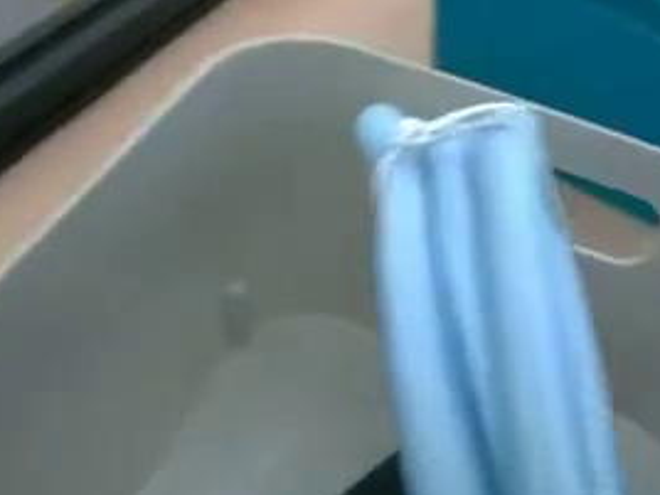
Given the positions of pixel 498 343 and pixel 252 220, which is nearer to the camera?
pixel 498 343

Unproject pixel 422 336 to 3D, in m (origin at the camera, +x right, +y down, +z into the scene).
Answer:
(0.009, 0.008, 0.075)

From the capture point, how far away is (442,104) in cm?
17.1

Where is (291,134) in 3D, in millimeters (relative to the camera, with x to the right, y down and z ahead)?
(-7, -25, 183)

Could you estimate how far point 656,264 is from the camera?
16.8 cm

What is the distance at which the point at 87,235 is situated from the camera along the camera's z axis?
0.145 meters

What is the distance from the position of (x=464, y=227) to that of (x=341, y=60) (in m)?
0.103

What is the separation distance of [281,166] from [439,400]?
121mm

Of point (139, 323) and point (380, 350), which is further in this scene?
point (380, 350)

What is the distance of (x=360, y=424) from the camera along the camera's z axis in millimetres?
195

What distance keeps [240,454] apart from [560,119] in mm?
104

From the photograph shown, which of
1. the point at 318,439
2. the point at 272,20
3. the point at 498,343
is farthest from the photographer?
the point at 272,20

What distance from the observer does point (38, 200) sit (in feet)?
0.798

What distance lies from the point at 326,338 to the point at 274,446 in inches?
1.34

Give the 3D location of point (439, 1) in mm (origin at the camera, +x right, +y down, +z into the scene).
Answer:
(36, -79, 260)

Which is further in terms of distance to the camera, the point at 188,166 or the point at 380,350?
the point at 380,350

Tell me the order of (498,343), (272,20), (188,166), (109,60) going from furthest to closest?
1. (272,20)
2. (109,60)
3. (188,166)
4. (498,343)

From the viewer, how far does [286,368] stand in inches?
8.10

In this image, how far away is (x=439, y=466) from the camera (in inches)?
2.78

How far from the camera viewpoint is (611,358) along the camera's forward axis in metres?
0.191

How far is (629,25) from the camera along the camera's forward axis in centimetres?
22.6

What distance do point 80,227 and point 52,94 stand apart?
0.130 m

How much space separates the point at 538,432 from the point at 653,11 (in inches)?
14.01
